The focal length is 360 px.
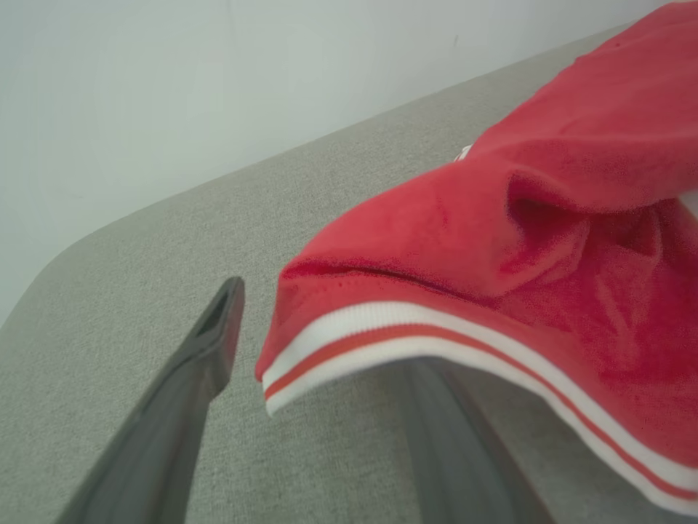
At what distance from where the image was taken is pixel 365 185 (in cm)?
26.1

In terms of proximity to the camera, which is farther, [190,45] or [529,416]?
[190,45]

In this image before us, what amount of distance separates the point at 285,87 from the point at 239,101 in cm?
6.4

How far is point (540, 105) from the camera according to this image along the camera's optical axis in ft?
0.622

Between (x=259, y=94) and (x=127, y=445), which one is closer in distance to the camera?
(x=127, y=445)

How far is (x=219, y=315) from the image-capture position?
0.087m

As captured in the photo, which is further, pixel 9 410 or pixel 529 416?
pixel 9 410

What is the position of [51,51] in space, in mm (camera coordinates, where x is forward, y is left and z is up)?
(370, 349, 251)

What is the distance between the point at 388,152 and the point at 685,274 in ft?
0.640

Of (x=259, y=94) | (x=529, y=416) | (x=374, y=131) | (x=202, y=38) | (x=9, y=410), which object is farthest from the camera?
(x=259, y=94)

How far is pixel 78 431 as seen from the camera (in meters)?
0.174

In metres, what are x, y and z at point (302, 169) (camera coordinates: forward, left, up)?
(0.313, 0.041, 0.082)

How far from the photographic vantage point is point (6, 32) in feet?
1.137

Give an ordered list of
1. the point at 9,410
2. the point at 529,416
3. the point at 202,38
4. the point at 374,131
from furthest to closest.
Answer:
the point at 202,38 > the point at 374,131 > the point at 9,410 > the point at 529,416

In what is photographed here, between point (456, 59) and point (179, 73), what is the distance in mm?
372

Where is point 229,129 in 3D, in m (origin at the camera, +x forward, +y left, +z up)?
(0.478, 0.165, 0.184)

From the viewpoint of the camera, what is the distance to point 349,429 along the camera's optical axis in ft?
0.476

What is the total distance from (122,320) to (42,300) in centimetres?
15.0

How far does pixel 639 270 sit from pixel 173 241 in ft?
0.984

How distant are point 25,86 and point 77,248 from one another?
0.722 ft

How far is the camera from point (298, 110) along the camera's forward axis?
48.9cm

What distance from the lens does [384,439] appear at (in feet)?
0.460

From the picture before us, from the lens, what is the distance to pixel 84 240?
369 millimetres
